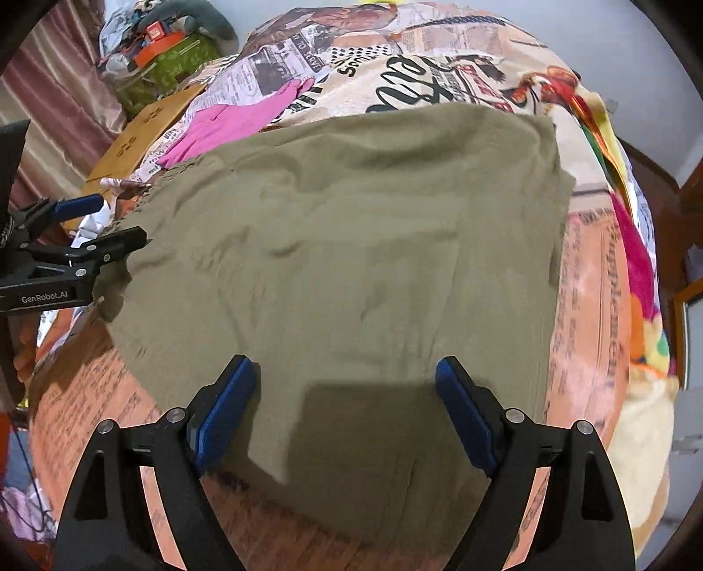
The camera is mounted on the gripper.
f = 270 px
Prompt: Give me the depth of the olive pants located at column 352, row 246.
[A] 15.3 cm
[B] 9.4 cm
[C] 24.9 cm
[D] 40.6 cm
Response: [A] 15.3 cm

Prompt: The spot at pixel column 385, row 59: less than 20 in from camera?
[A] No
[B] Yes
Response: [B] Yes

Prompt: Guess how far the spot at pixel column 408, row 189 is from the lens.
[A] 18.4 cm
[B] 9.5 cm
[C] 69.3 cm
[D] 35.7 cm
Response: [A] 18.4 cm

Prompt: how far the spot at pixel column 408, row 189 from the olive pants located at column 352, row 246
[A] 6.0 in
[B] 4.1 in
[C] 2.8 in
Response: [C] 2.8 in

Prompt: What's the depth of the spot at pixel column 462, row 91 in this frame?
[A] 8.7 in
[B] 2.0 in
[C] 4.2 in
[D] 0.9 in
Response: [A] 8.7 in

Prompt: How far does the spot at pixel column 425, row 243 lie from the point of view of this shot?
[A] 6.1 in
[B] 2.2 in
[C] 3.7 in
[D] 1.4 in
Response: [A] 6.1 in

